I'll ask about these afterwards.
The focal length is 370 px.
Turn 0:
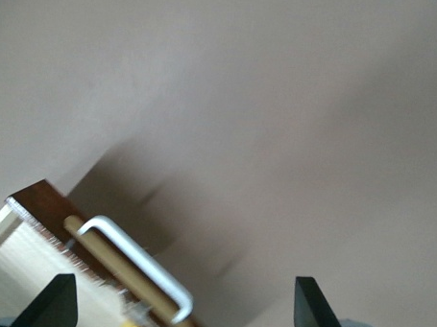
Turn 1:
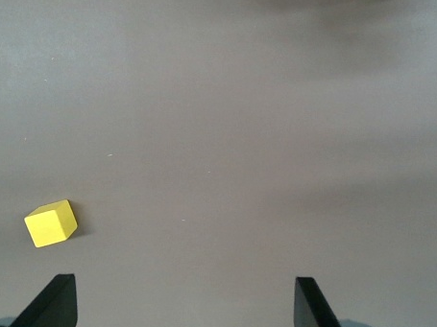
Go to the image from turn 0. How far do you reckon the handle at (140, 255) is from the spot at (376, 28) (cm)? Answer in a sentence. I get 42 centimeters.
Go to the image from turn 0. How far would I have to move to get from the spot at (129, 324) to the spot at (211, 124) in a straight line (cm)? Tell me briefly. Around 28 centimeters.
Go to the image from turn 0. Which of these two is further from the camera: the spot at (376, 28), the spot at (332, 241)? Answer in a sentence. The farther one is the spot at (332, 241).
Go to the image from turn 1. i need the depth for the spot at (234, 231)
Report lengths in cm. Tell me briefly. 59 centimeters, roughly.
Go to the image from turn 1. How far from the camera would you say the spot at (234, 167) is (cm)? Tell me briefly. Roughly 57 centimeters from the viewpoint.
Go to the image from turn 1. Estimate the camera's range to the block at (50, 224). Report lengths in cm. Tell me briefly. Estimated at 53 centimeters.
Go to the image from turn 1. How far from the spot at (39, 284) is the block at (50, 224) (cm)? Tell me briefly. Estimated: 15 centimeters.
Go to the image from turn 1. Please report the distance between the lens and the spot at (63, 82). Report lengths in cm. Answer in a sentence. Its depth is about 54 centimeters.
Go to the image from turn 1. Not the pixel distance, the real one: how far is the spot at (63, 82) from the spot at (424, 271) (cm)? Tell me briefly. Around 64 centimeters, point to point.
